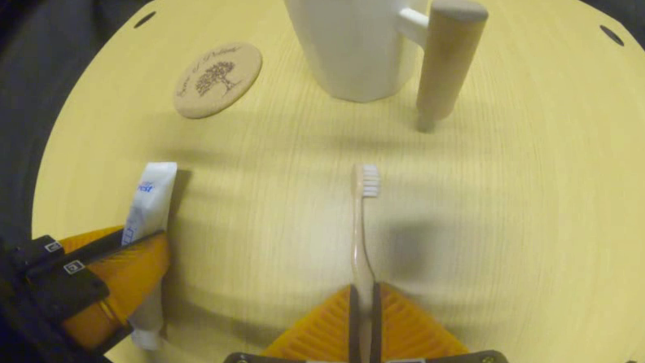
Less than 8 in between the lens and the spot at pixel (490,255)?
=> Yep.
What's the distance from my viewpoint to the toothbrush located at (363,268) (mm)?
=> About 151 mm.
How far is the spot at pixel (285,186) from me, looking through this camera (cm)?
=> About 17.7 cm.
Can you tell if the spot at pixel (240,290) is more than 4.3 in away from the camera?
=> Yep.
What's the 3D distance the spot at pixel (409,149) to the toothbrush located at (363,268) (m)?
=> About 0.092 m.
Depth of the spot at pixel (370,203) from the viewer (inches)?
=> About 6.4 in.
